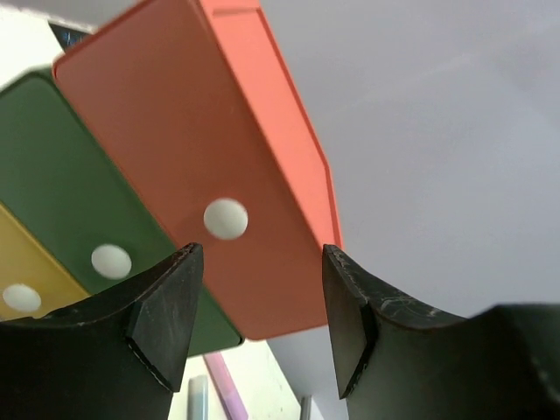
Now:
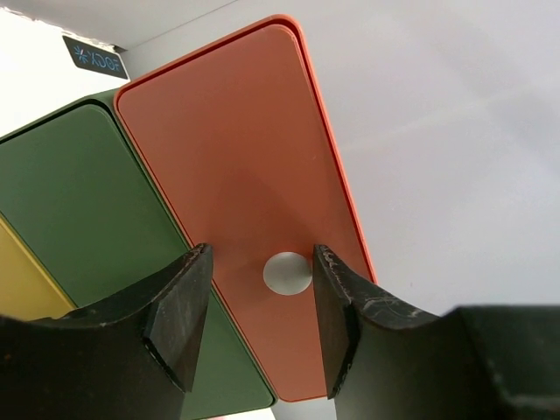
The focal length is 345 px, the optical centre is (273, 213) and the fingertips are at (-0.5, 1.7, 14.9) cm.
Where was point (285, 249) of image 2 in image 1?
[220, 195]
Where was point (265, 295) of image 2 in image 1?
[209, 241]
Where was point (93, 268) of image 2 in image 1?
[67, 227]
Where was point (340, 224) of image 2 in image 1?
[266, 171]
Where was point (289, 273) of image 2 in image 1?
[225, 218]
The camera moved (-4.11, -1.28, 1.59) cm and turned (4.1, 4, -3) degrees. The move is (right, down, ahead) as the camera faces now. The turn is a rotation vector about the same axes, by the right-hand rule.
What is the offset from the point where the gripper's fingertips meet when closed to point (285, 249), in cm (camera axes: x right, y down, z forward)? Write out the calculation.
Same point in image 1: (220, 195)
Lens distortion: small
Without the rotation = (220, 195) rotated by (-4.1, -4, 3) degrees = (196, 216)
Disparity in x = 196 - 285 = -89 px
Pixels from centre = 196 - 273 = -77 px
Depth = (focal length * move right - pixels from centre * move ahead) / disparity = (345 * (-4.11) - (-77) * 1.59) / (-89) = (-1417.95 - (-122.43)) / (-89) = -1295.52 / (-89) = 14.6 cm
Right of the camera = (x - centre x) * depth / focal length = (285 - 273) * 14.6 / 345 = 0.5 cm
Down from the camera = (y - centre y) * depth / focal length = (249 - 213) * 14.6 / 345 = 1.5 cm
From the fingertips = (right, down, depth) - fingertips = (0.5, 1.5, 14.6) - (-0.5, 1.7, 14.9) = (1.0, -0.2, -0.3) cm
Between the fingers? yes
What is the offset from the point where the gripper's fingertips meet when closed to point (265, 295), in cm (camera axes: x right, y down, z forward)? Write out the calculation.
Same point in image 1: (209, 241)
Lens distortion: small
Without the rotation = (209, 241) rotated by (-4.1, -4, 3) degrees = (181, 263)
Disparity in x = 181 - 265 = -84 px
Pixels from centre = 181 - 273 = -92 px
Depth = (focal length * move right - pixels from centre * move ahead) / disparity = (345 * (-4.11) - (-92) * 1.59) / (-84) = (-1417.95 - (-146.28)) / (-84) = -1271.67 / (-84) = 15.1 cm
Right of the camera = (x - centre x) * depth / focal length = (265 - 273) * 15.1 / 345 = -0.4 cm
Down from the camera = (y - centre y) * depth / focal length = (295 - 213) * 15.1 / 345 = 3.6 cm
From the fingertips = (right, down, depth) - fingertips = (-0.4, 3.6, 15.1) - (-0.5, 1.7, 14.9) = (0.1, 1.9, 0.2) cm
Between the fingers? maybe
